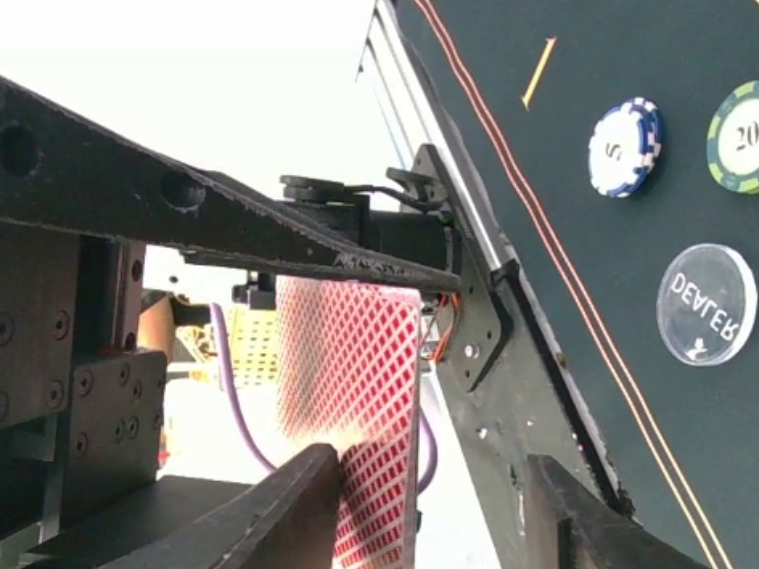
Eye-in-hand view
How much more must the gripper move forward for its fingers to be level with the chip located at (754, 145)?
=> 149 millimetres forward.
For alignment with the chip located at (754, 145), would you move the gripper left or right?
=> For the chip located at (754, 145), it's right.
